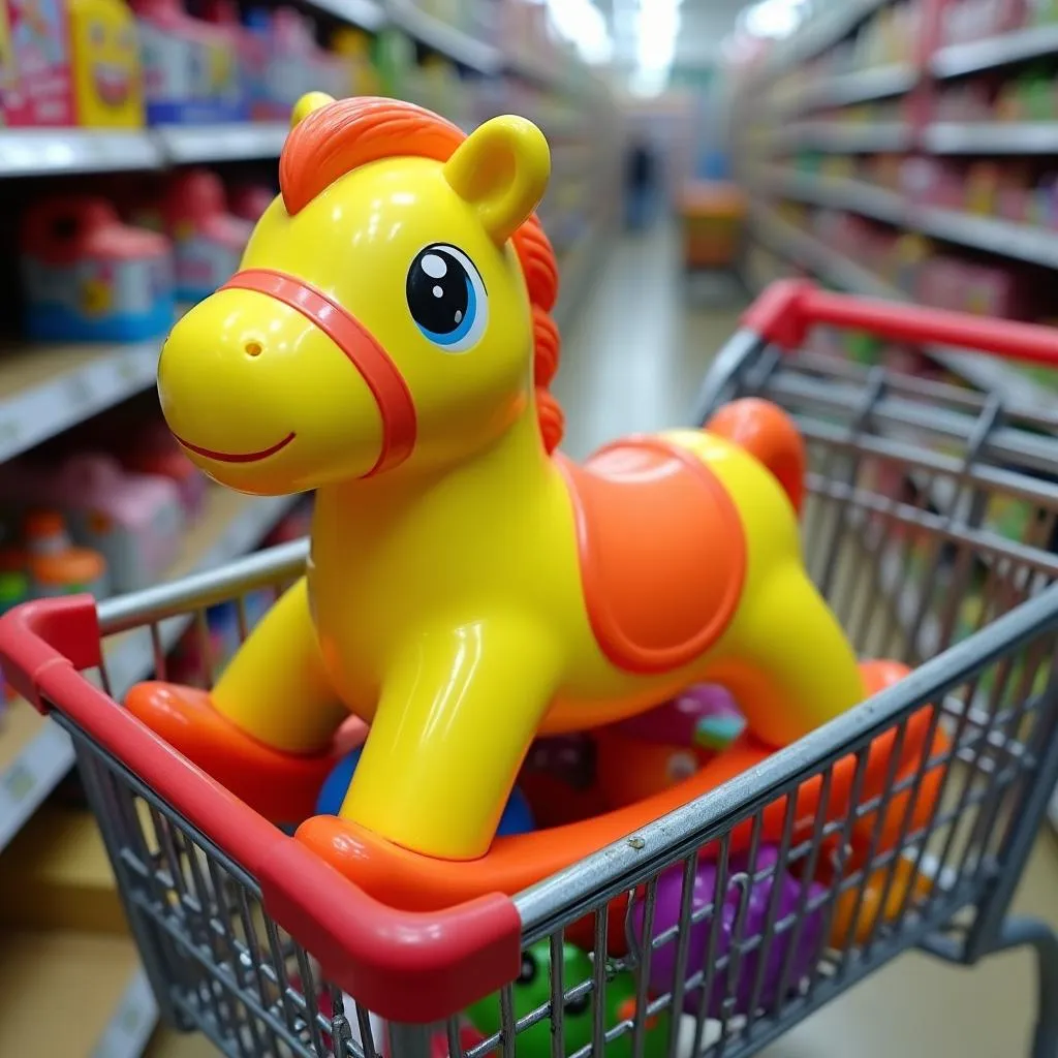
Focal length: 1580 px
Distance, the orange rocker base located at x=547, y=845 to the blurred product on shelf located at x=93, y=274 in m? Answer in a sentence. Answer: A string stretched from the orange rocker base located at x=547, y=845 to the blurred product on shelf located at x=93, y=274 would measure 0.89 meters.
Distance, the purple toy located at x=728, y=932 to the point at x=149, y=321 in m? Answer in a sentence. Answer: A string stretched from the purple toy located at x=728, y=932 to the point at x=149, y=321 would measure 0.92 meters.
Distance, the yellow toy horse located at x=463, y=497 to the point at x=262, y=743 in m? Answer in a sentence. Answer: A string stretched from the yellow toy horse located at x=463, y=497 to the point at x=262, y=743 would measure 0.28 meters.
Distance, the point at x=133, y=444 to the point at x=30, y=400 in m? Answer in a sentence. Answer: A string stretched from the point at x=133, y=444 to the point at x=30, y=400 would measure 0.53 meters.
between the blurred product on shelf located at x=93, y=274 and the yellow toy horse which is further from camera
Answer in a sentence. Answer: Checking the blurred product on shelf located at x=93, y=274 against the yellow toy horse, the farther from the camera turns out to be the blurred product on shelf.
How far does the camera sit from the purple toy located at x=728, y=932 in m? Answer in a sentence. Answer: The estimated depth of the purple toy located at x=728, y=932 from the camera is 1.16 meters.
